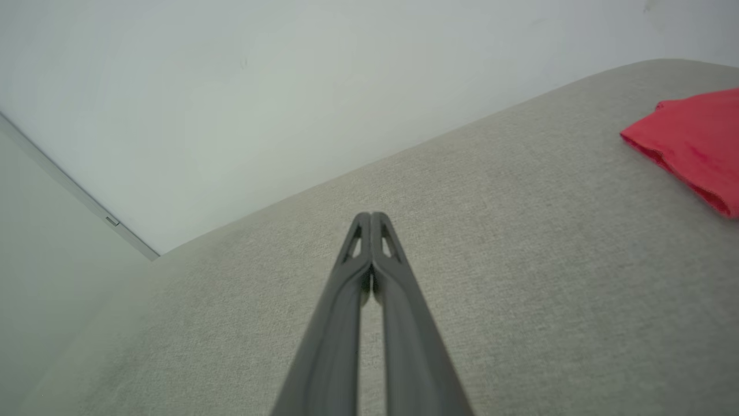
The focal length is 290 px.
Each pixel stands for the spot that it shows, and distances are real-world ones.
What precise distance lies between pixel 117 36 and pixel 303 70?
0.407 metres

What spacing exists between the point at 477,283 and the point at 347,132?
1.671 ft

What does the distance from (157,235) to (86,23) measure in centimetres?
59.0

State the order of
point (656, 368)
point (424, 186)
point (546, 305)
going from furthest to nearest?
point (424, 186)
point (546, 305)
point (656, 368)

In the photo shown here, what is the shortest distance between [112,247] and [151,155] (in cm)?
34.3

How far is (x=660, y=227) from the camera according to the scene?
17.8cm

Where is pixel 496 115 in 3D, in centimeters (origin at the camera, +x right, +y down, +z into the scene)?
(19.7, -13.6, 42.9)

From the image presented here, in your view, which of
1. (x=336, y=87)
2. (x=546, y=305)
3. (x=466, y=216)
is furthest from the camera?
(x=336, y=87)

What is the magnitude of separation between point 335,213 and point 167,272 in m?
0.371

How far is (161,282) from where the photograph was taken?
48.6 centimetres

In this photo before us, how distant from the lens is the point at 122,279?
826mm

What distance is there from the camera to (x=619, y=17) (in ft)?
1.575

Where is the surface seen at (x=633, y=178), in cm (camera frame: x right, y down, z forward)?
(21.1, -2.1, 21.6)

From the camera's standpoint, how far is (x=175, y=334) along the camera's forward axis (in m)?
0.327

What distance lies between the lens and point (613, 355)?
0.471ft

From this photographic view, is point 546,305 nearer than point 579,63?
Yes

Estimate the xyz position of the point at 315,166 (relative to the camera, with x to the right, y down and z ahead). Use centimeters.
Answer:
(-12.8, -9.6, 70.1)

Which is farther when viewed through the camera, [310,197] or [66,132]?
[66,132]

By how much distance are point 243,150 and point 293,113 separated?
0.547ft

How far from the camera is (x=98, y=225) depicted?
81.2 centimetres

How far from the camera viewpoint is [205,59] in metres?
0.588

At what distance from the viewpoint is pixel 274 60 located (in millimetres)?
577

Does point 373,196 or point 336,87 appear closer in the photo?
point 373,196
